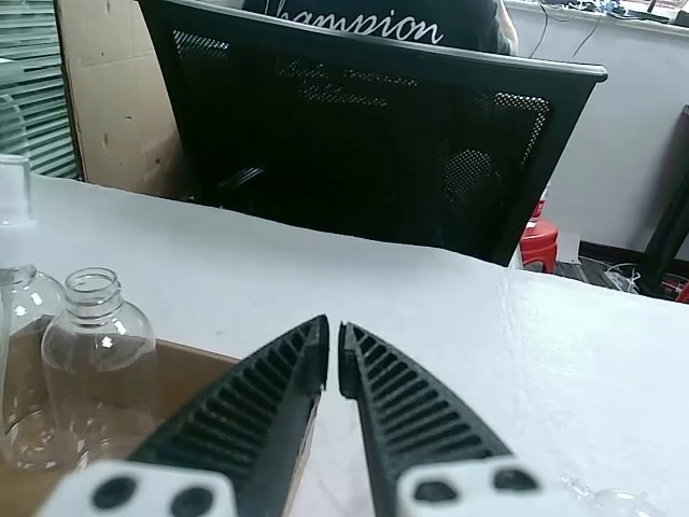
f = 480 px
the spot at (108, 264) observed depth (m)	0.384
the spot at (354, 167) observed depth (m)	0.533
the spot at (638, 89) observed depth (m)	1.760
the spot at (214, 296) observed depth (m)	0.367
the spot at (492, 372) observed depth (m)	0.336
